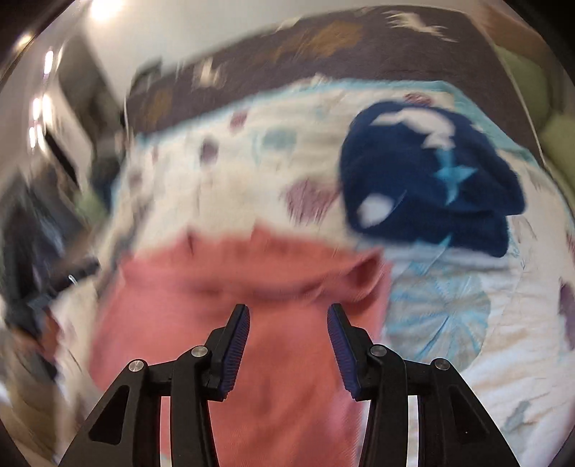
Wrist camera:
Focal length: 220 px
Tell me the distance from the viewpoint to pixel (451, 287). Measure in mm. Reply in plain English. Pixel (451, 287) appears at a camera distance of 159 mm.
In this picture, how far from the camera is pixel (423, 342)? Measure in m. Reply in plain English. The depth of pixel (423, 342) is 0.141 m.
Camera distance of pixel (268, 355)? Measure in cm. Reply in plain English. Pixel (268, 355) has a depth from the camera of 16.9 cm.
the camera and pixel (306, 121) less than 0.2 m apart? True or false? False
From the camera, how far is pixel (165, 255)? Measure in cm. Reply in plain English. Pixel (165, 255) is at a depth of 29.7 cm.
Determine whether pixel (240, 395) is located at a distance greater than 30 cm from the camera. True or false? False
